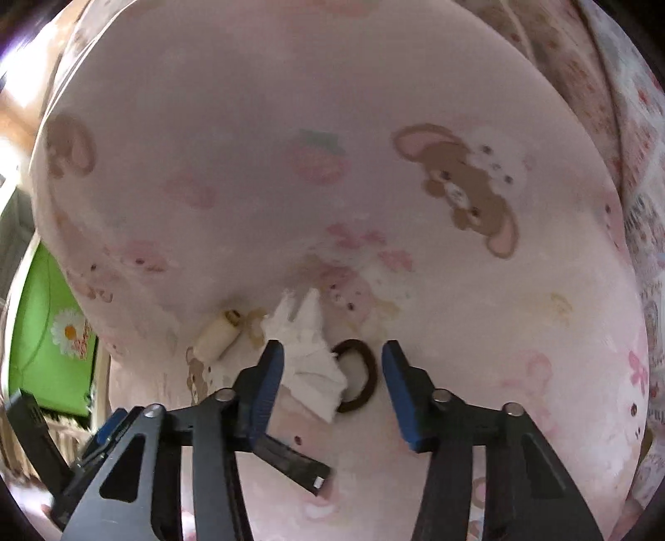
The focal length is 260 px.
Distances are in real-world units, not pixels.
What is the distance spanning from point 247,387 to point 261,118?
104 millimetres

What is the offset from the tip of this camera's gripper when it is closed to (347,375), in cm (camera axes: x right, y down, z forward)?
(0.8, 1.8, 1.1)

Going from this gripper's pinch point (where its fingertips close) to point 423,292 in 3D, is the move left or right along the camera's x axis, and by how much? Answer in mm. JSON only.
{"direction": "right", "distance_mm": 50}

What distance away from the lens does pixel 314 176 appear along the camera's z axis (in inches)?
4.47

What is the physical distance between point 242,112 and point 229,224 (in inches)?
2.38

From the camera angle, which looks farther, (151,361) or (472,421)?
(151,361)

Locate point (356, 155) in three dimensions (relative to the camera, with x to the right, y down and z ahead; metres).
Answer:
(0.012, -0.059, 0.111)

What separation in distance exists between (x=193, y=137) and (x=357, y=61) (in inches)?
2.92

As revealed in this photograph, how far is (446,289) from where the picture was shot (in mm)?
132

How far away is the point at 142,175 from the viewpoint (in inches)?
3.42

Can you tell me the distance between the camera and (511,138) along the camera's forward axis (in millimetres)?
91

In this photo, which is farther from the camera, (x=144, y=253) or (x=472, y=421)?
(x=144, y=253)

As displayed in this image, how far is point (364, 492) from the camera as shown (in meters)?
0.10

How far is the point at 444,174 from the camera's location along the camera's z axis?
0.393 feet

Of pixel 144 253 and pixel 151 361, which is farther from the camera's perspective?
pixel 151 361

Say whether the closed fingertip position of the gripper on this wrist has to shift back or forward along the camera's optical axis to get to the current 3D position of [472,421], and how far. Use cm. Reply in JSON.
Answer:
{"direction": "back", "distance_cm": 6.6}

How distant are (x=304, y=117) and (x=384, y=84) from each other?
0.123ft

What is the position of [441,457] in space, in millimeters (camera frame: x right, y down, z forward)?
(29, 47, 51)

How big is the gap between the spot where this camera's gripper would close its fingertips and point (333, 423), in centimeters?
4.6

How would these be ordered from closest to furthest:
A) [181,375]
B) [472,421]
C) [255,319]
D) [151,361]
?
1. [472,421]
2. [255,319]
3. [181,375]
4. [151,361]

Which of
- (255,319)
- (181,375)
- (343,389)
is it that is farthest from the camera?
(181,375)

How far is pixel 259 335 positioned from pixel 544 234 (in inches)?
8.14

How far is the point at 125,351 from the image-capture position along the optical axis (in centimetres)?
27.2

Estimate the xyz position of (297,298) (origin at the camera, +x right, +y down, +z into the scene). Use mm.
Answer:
(-21, 10, 152)

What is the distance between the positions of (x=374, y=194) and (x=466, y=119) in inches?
2.51

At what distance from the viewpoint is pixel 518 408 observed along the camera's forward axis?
62 mm

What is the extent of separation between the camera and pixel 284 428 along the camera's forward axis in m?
0.14
